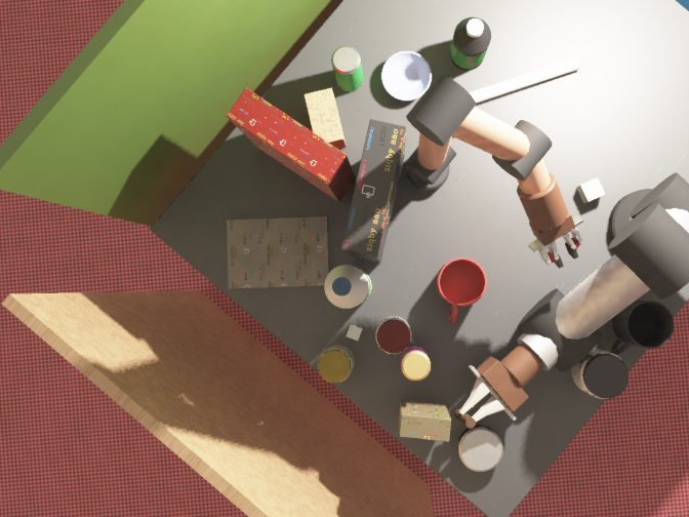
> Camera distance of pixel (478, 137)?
The camera is 1.06m from pixel (478, 137).
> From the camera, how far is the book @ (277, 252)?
The depth is 1.53m.
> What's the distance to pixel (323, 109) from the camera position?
It's 1.46m away.
